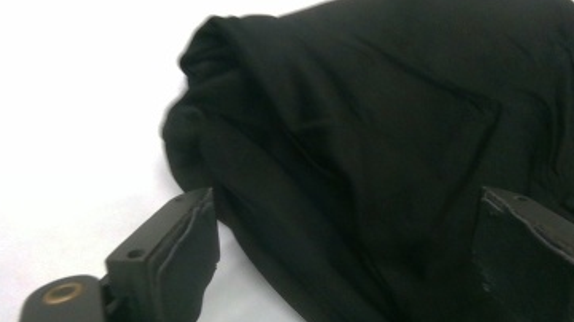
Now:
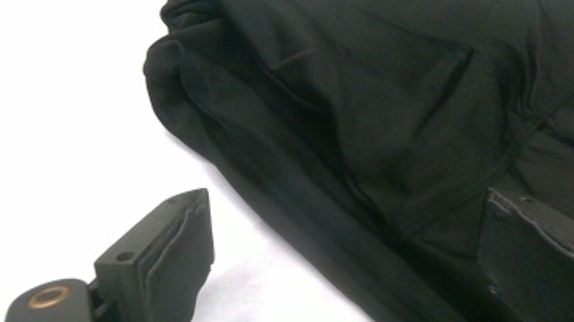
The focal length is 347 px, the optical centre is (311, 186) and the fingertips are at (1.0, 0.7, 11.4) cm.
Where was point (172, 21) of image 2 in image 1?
[192, 69]
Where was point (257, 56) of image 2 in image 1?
[276, 113]
